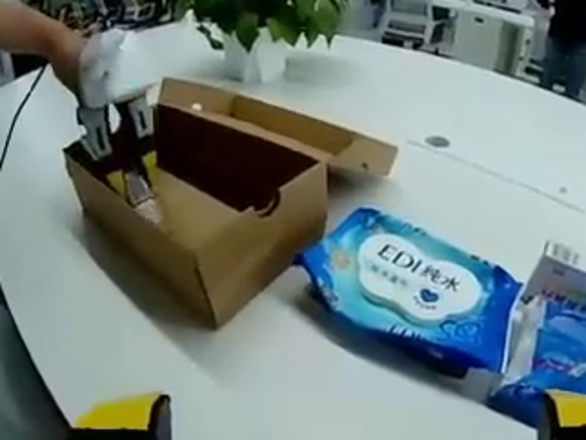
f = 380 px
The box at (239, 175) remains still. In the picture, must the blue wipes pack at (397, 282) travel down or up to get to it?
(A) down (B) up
(B)

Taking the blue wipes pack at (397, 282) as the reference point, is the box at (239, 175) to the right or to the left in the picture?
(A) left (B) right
(A)

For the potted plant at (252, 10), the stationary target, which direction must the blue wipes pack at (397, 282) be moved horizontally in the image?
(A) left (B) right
(A)

